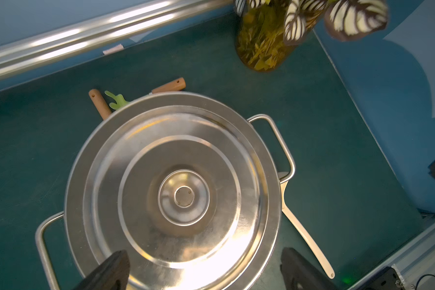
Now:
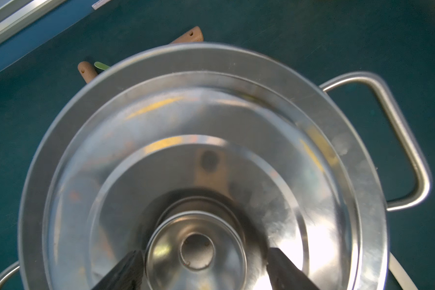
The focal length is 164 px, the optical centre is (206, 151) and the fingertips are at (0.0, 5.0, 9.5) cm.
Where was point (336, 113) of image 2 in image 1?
[254, 133]
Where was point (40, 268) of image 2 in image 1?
[79, 214]
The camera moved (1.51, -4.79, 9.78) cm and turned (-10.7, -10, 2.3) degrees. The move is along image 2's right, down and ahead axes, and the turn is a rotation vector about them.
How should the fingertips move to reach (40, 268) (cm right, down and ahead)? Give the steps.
In image 1: (79, 214)
Lens distortion: small
Corrected for the turn = (79, 214) rotated by (10.7, 10, -2.3) degrees = (126, 180)
Shift in y = 180 - 268 = -88 px
Pixels from centre = 180 - 151 = 29 px
Depth = (focal length * move down - pixels from centre * move ahead) / shift = (164 * (-4.79) - 29 * 9.78) / (-88) = (-785.56 - 283.62) / (-88) = -1069.18 / (-88) = 12.1 cm
Right of the camera ≈ -12.3 cm
Down from the camera ≈ 8.1 cm
From the fingertips = (right, down, depth) - fingertips = (-12.3, 8.1, 12.1) - (0.0, 5.0, 9.5) = (-12.3, 3.1, 2.6) cm
Is that point where the fingertips would close? no
